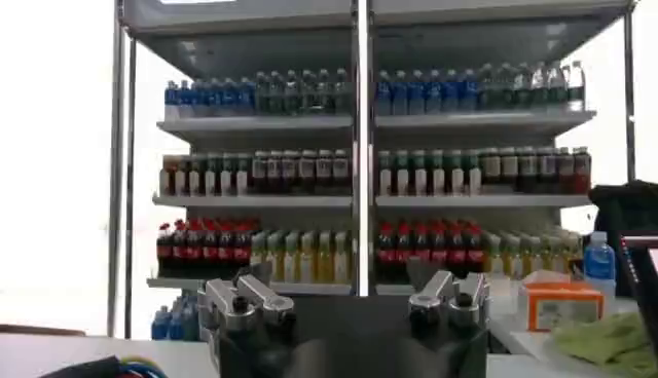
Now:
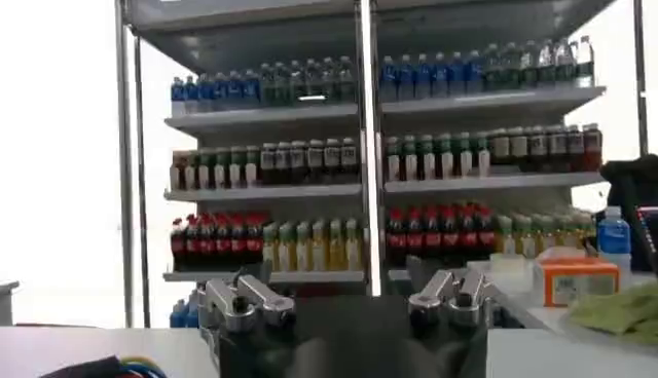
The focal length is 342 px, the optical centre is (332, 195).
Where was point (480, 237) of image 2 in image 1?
[469, 256]
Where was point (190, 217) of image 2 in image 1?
[178, 222]
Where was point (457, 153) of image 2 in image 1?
[448, 170]
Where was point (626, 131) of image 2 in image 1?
[614, 155]
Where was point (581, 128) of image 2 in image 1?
[571, 151]
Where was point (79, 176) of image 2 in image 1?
[67, 175]
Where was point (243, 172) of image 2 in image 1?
[234, 179]
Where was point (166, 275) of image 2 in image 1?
[150, 280]
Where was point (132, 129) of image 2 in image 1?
[124, 130]
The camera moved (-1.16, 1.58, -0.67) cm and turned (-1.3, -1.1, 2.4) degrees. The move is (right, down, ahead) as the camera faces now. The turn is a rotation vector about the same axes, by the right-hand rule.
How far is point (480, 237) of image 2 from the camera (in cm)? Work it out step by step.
Match in image 1: (469, 256)
Lens distortion: small
Corrected for the turn = (469, 256) rotated by (1.3, 1.1, -2.4) degrees = (478, 243)
Disparity in y = 243 - 237 = 6 px, too small to triangulate
Depth by eye ≈ 135.3 cm
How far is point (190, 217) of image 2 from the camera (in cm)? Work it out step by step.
Match in image 1: (178, 222)
Lens distortion: small
Corrected for the turn = (178, 222) rotated by (1.3, 1.1, -2.4) degrees = (187, 220)
Disparity in x = 187 - 190 = -3 px, too small to triangulate
Depth by eye ≈ 161.2 cm
